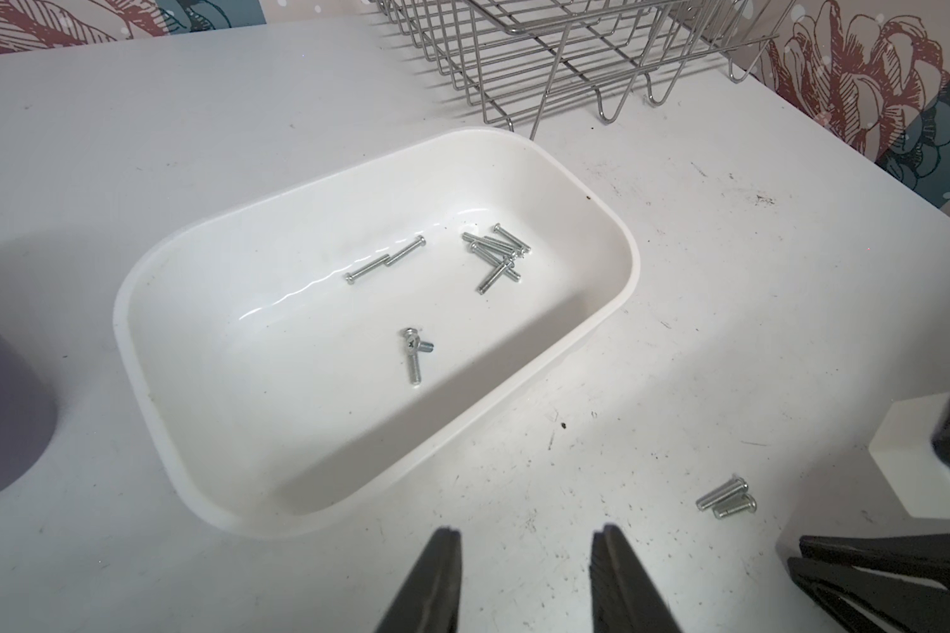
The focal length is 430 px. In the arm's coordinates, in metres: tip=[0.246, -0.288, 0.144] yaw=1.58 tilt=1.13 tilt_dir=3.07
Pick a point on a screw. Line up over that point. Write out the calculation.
Screw: at (740, 504)
Where the gripper would land: (482, 599)
Gap right in the picture: about 0.145 m
Gap up in the picture: about 0.044 m
Picture right, in the arm's axes = (cos(yaw), sin(yaw)) = (cos(1.58), sin(1.58)) = (-0.009, 1.000)
Picture up, in the arm's axes = (-sin(yaw), cos(yaw)) = (-1.000, -0.009)
Move = gap right * picture right + gap up * picture up = 0.145 * (-0.009, 1.000) + 0.044 * (-1.000, -0.009) = (-0.045, 0.145) m
New position = tip + move = (0.246, -0.288) + (-0.045, 0.145) = (0.201, -0.143) m
Distance to move = sqrt((-0.045)^2 + 0.145^2) = 0.152 m
Lined up to begin with (within 0.02 m)? 0.152 >= 0.02, so no
